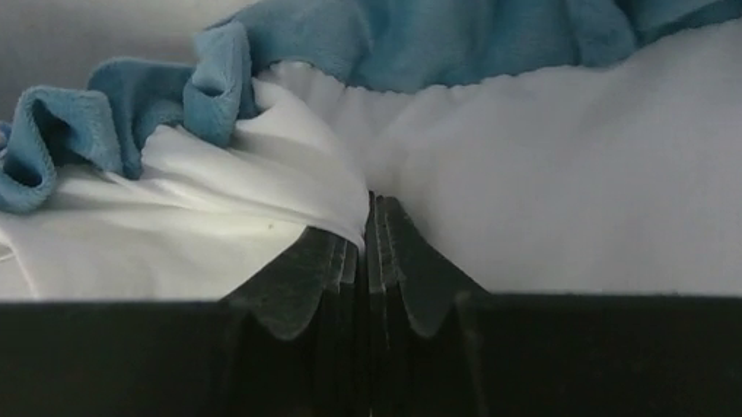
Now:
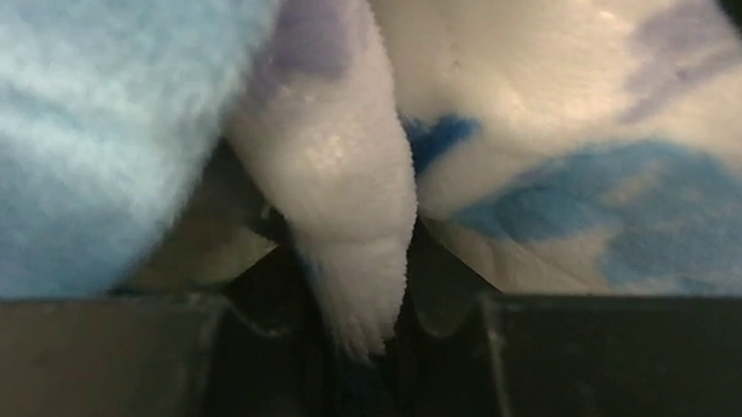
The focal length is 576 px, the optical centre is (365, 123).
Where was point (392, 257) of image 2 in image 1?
moved
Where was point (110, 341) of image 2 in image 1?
on the gripper
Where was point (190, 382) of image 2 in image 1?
on the gripper
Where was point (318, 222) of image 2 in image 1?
moved
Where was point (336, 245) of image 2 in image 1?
moved
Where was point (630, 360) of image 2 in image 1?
on the gripper
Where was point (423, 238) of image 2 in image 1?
on the gripper
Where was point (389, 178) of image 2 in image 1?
moved
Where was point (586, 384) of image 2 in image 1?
on the gripper
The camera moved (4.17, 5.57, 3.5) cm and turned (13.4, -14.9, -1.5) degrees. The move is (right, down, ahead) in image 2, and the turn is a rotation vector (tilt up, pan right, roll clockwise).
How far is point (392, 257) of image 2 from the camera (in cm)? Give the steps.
Same point in image 1: it moved, so can't triangulate
Depth: about 8.2 cm
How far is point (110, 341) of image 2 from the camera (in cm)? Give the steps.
Same point in image 1: it moves with the camera, so can't triangulate
Depth: about 3.2 cm
